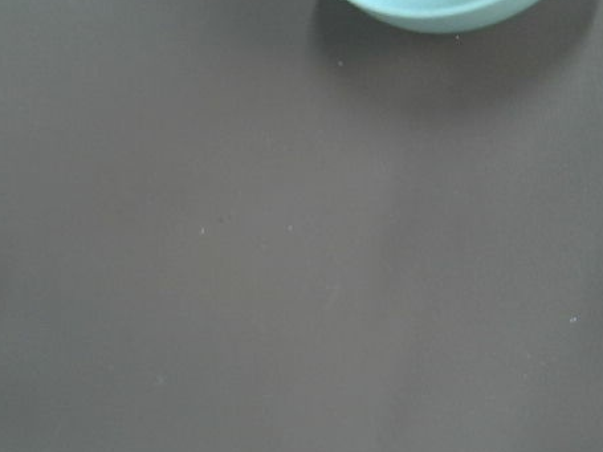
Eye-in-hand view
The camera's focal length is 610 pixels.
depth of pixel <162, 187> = 13.9 inches
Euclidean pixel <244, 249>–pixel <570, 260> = 6.1 inches
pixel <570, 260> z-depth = 10.0 inches
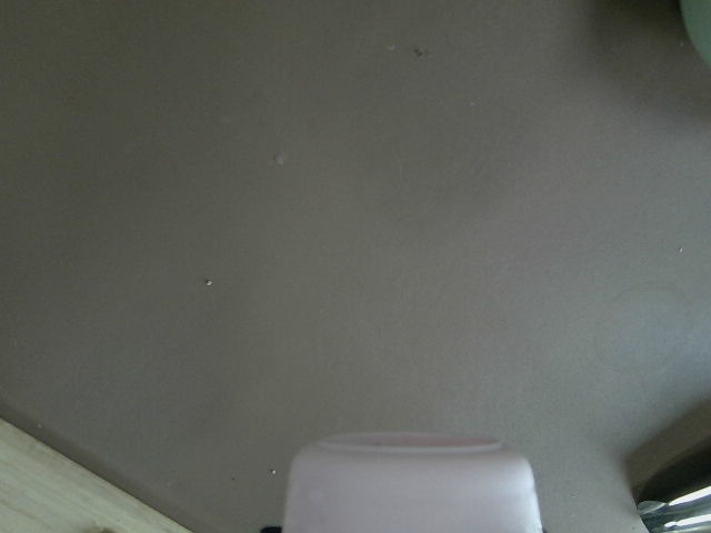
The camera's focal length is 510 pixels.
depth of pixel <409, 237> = 12.3 inches
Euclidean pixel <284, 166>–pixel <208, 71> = 2.5 inches
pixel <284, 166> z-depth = 11.5 inches
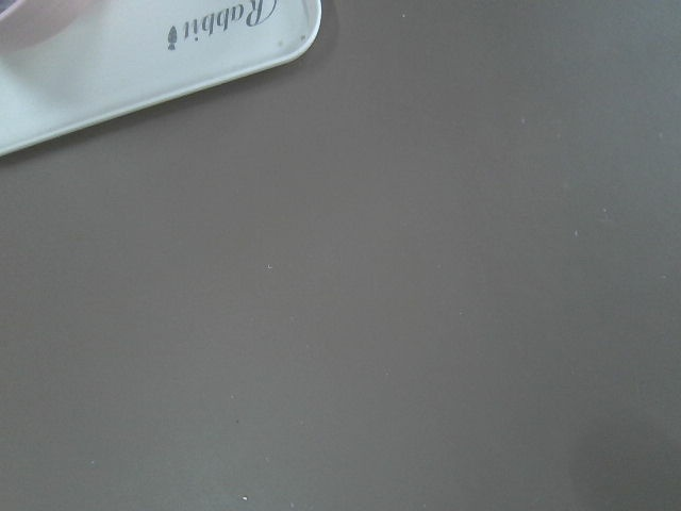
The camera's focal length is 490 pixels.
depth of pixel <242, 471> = 15.0 inches
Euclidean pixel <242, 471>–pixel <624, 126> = 14.8 inches
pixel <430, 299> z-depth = 14.2 inches
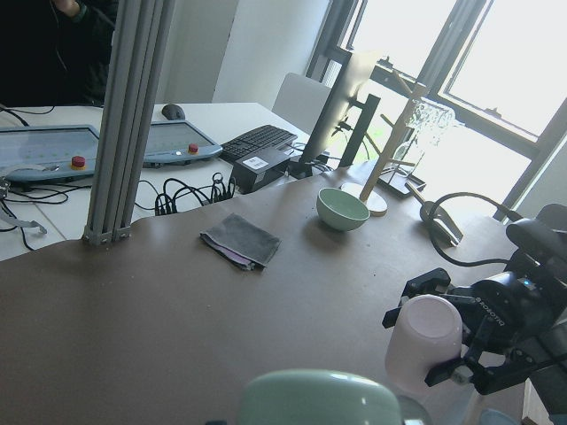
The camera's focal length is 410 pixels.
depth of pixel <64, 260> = 24.0 inches
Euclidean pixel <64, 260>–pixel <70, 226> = 9.8 inches
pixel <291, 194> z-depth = 41.6 inches
